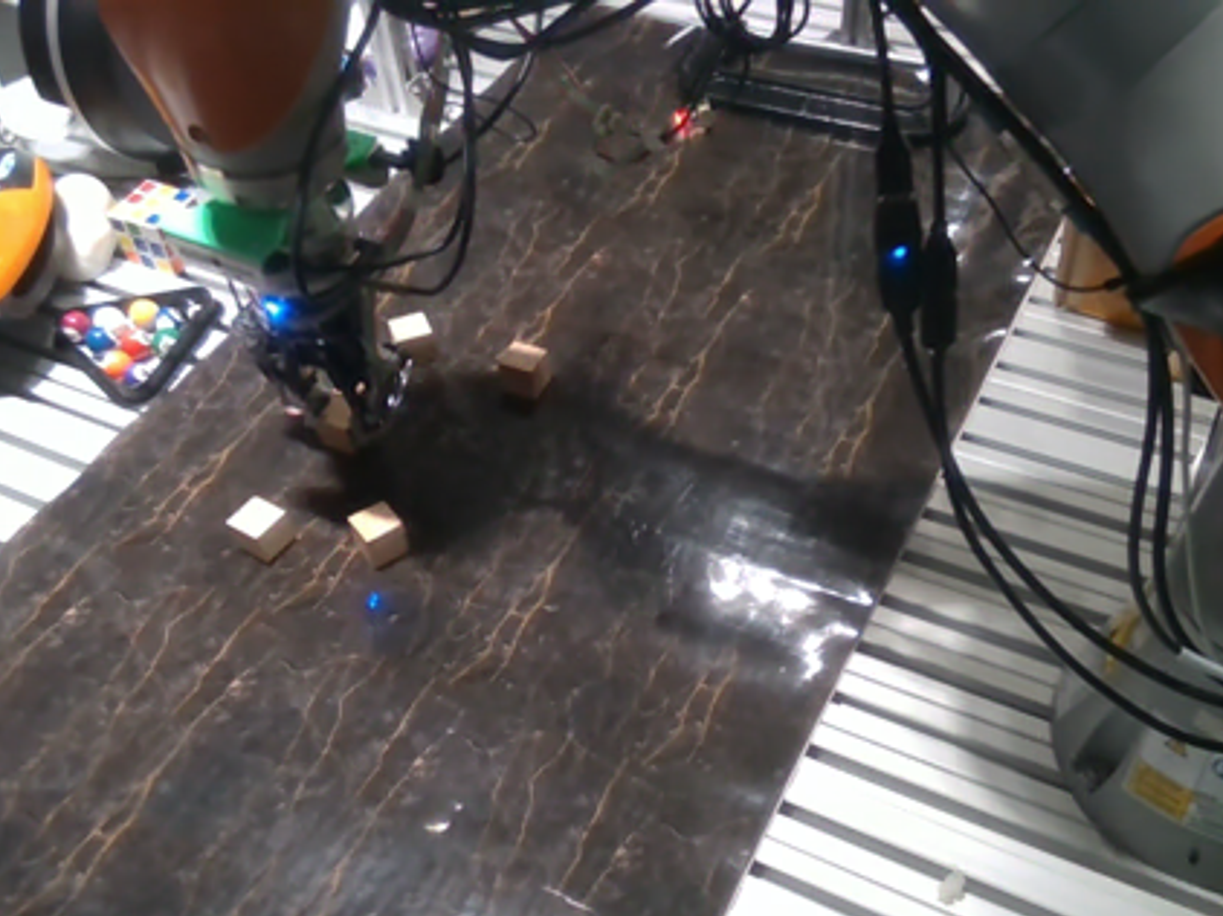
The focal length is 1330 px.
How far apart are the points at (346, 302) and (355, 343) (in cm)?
3.4
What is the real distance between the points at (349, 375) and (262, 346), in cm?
7.1
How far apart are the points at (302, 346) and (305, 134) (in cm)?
21.0
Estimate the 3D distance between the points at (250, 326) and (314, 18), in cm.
29.8
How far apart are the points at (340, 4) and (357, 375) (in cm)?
29.7
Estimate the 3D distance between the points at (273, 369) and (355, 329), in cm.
10.3
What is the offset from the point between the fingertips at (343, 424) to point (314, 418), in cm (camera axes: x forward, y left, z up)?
-0.5, 2.1, 0.4
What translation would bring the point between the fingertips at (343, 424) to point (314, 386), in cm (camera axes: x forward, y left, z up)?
-2.0, 1.8, 2.8
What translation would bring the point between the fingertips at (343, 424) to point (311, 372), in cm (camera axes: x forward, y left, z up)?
-2.7, 1.8, 3.8
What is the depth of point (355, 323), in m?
0.943
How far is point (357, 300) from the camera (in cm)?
94.0
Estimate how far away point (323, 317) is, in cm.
91.6
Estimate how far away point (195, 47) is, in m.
0.716
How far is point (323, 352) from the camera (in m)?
0.956
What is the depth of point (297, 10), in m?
0.731
